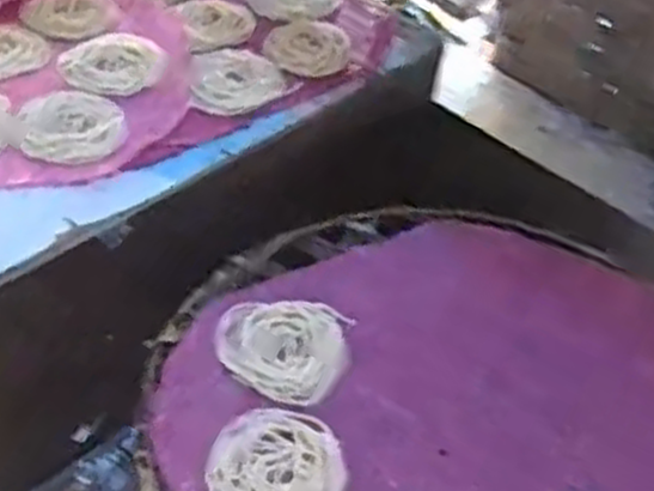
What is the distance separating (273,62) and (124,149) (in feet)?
0.53

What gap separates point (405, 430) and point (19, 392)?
0.32m

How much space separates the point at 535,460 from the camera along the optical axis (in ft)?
1.87

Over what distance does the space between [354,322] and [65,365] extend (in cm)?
25.5

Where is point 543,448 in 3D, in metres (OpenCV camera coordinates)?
(0.128, 0.120, 0.579)

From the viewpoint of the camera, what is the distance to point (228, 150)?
2.186 ft

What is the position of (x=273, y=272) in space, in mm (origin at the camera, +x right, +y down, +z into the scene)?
(-36, 18, 627)

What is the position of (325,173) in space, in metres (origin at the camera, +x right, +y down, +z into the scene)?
(-0.002, -0.059, 0.775)

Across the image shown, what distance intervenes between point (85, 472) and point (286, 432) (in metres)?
0.26

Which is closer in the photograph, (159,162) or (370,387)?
(370,387)

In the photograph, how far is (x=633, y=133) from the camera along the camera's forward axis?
1.00m

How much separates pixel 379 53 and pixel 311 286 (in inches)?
9.78

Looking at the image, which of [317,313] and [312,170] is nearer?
[317,313]

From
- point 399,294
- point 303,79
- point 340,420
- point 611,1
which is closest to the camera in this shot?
point 340,420

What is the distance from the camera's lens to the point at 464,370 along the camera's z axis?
1.998 feet

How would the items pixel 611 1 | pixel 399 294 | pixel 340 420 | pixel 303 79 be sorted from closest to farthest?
pixel 340 420
pixel 399 294
pixel 303 79
pixel 611 1

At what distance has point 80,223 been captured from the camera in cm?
60.4

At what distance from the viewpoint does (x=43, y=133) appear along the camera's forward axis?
652mm

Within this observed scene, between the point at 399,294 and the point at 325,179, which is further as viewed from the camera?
the point at 325,179

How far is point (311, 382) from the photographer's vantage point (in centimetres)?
57.3

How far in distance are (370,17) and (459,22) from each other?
0.34 m

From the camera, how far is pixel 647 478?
57.1cm

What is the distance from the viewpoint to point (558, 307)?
655 millimetres
